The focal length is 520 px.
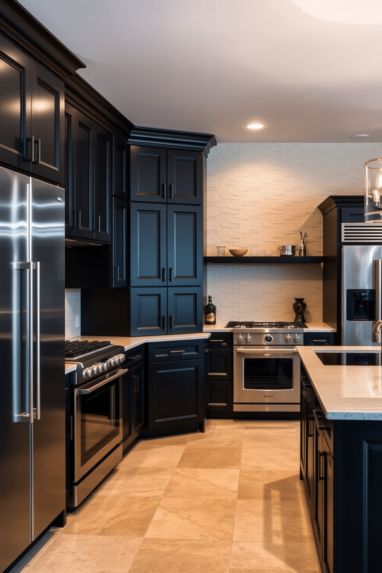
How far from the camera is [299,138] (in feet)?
17.4

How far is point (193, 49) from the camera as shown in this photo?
3.07m

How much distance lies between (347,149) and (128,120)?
249cm

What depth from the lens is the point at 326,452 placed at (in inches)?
86.4

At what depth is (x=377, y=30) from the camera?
9.38 ft

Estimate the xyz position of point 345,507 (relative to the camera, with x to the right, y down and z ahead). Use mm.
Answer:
(590, 840, 1966)

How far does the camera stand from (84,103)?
144 inches

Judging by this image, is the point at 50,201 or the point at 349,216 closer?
the point at 50,201

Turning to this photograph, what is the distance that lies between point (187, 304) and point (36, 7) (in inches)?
115

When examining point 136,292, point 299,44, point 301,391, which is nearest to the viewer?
point 299,44

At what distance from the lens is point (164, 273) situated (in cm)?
482

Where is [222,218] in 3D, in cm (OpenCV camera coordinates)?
(35, -75, 570)

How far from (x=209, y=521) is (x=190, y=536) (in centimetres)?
21

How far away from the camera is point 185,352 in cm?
471

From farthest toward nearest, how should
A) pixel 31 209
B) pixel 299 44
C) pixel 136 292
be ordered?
pixel 136 292
pixel 299 44
pixel 31 209

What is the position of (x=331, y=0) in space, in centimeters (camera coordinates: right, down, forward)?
(69, -140, 254)

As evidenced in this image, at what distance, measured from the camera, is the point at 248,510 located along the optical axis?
3.17 m

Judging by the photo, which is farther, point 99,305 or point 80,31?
point 99,305

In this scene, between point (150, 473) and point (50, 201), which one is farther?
point (150, 473)

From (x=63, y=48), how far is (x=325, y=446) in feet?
7.84

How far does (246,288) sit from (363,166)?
5.95 feet

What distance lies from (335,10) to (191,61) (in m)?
0.96

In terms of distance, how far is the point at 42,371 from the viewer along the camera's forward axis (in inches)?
103
